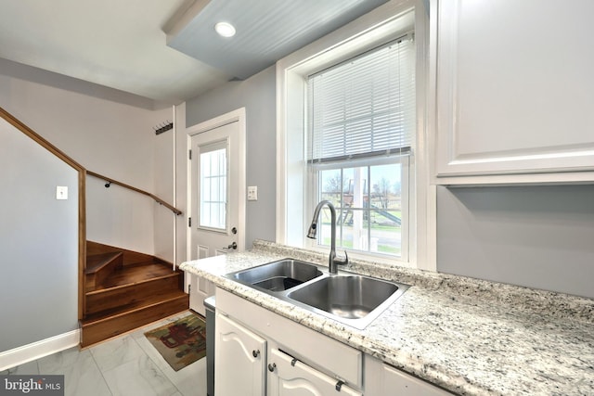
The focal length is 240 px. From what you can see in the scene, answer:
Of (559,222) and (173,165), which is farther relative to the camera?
(173,165)

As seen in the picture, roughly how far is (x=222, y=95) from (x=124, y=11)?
0.92 metres

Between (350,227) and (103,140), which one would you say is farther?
(103,140)

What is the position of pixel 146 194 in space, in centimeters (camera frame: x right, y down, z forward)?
(-212, -5, 335)

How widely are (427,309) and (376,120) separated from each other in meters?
1.05

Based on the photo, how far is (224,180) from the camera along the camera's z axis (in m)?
2.36

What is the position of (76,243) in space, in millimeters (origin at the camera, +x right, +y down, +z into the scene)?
(-1900, 392, 2057)

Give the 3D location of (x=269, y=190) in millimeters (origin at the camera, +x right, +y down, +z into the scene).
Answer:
(-217, -59, 1891)

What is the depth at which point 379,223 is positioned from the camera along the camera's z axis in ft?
4.82

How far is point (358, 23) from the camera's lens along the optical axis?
4.46 ft

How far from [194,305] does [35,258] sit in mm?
1373

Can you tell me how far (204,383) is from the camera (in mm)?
1636

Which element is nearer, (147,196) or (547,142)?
(547,142)

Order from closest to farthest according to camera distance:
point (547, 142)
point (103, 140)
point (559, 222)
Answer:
1. point (547, 142)
2. point (559, 222)
3. point (103, 140)

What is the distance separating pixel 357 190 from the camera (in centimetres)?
158

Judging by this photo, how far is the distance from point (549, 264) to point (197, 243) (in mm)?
2719

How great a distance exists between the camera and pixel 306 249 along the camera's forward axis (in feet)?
5.26

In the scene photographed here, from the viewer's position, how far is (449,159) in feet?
2.69

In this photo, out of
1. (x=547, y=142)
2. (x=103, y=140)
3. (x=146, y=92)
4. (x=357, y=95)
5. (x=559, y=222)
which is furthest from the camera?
(x=103, y=140)

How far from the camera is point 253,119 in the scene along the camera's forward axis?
201 cm

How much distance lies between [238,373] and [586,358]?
1200 mm

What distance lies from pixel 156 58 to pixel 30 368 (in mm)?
2557

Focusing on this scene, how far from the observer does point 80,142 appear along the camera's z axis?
2953mm
